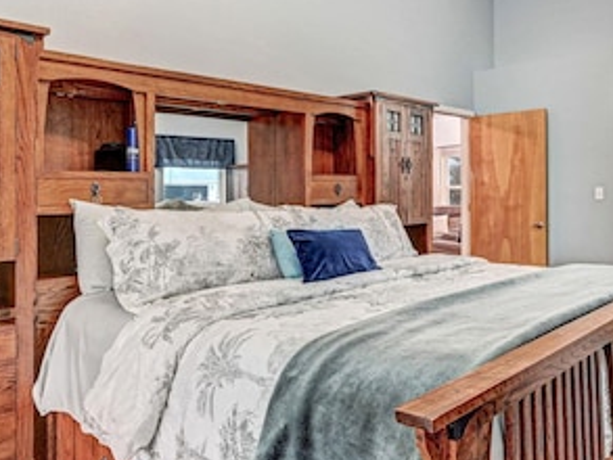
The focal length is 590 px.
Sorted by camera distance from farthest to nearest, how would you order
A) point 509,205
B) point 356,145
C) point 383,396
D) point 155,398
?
point 509,205 > point 356,145 > point 155,398 > point 383,396

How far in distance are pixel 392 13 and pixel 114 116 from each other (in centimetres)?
239

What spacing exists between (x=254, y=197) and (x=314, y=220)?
92 cm

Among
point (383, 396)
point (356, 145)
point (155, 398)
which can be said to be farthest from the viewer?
point (356, 145)

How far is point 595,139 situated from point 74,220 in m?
3.83

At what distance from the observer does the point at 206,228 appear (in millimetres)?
2594

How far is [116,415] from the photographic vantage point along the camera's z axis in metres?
1.96

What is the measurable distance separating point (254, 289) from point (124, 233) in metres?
0.58

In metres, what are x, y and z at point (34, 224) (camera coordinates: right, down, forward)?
(-1.06, -0.03, 2.62)

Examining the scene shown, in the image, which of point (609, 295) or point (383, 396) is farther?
point (609, 295)

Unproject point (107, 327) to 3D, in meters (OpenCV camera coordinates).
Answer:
(-0.68, 0.34, 2.29)

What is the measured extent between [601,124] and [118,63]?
3.60 metres

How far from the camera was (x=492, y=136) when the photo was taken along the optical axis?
5196 millimetres

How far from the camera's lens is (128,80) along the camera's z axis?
302 centimetres

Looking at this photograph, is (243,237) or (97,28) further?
(97,28)

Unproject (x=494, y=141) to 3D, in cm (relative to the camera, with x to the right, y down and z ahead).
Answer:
(176, -83, 518)

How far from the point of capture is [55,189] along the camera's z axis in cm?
283

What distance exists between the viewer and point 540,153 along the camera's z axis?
480cm

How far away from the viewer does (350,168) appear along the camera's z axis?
4.08 meters

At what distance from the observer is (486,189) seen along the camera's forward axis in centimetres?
524

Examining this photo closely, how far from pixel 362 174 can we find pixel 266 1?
128 centimetres

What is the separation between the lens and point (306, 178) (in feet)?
11.9

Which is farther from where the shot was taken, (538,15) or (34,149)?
(538,15)
